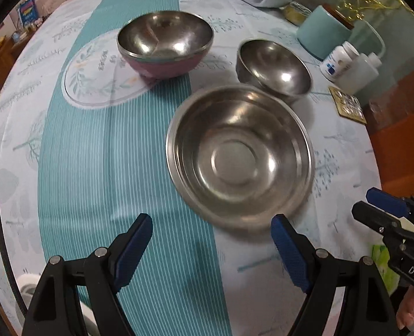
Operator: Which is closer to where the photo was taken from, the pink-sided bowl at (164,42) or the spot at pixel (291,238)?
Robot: spot at pixel (291,238)
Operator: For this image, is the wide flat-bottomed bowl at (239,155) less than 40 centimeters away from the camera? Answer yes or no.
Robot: Yes.
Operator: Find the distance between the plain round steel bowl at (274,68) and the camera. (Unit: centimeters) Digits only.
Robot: 20.8
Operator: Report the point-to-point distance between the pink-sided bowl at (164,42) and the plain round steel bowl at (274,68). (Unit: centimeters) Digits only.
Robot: 15.5
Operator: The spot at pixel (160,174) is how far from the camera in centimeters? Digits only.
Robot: 18.6
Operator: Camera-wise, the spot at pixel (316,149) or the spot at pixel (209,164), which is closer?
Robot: spot at pixel (209,164)
